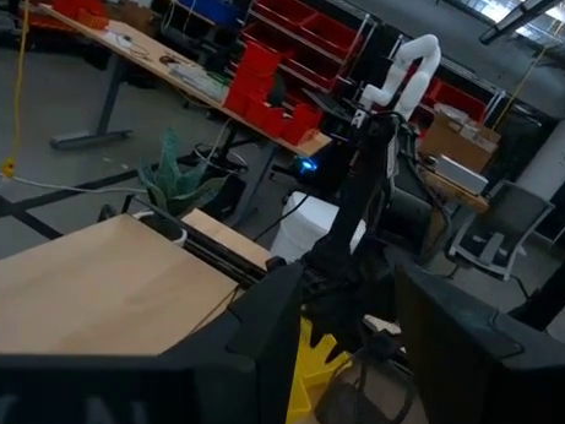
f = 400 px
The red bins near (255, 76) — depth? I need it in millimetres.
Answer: Close to 2190 mm.
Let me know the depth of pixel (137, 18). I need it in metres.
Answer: It's 3.933 m away.
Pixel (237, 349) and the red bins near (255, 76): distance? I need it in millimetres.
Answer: Around 2265 mm.
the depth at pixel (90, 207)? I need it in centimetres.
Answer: Roughly 231.1 cm from the viewpoint.
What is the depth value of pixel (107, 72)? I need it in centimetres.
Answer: It's roughly 282.9 cm from the lens.
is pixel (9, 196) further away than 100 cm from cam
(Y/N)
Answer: Y.
